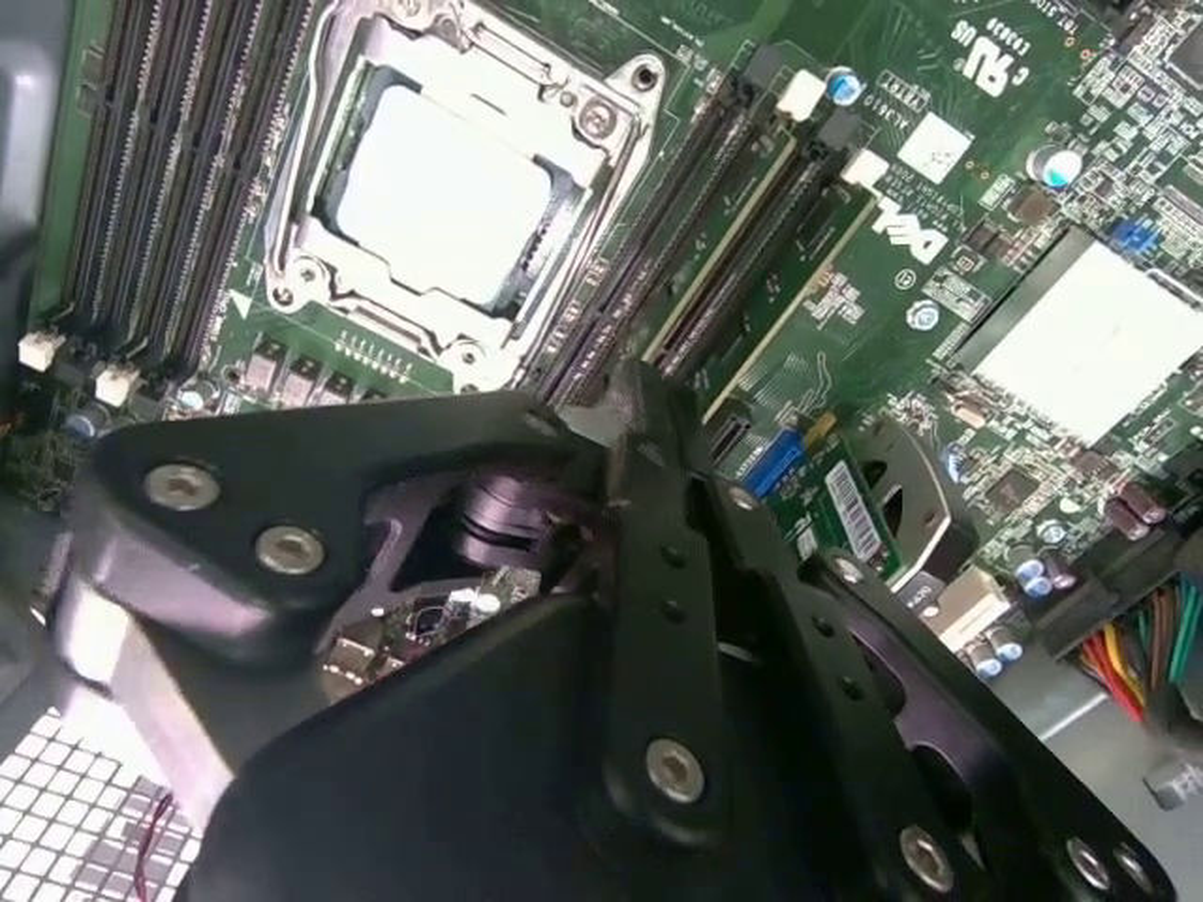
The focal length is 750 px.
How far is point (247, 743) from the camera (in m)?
0.06
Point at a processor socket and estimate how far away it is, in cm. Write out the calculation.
Pixel: (461, 164)
Endpoints: (286, 145), (598, 235)
Span in the image = sqrt((598 - 286)**2 + (235 - 145)**2) = 325 px
Physical span ~ 7.8 cm
Depth = focal length * physical span / span in the image = 750 * 7.8 / 325 = 18.0 cm
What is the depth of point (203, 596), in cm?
6.5
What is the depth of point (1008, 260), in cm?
18.6
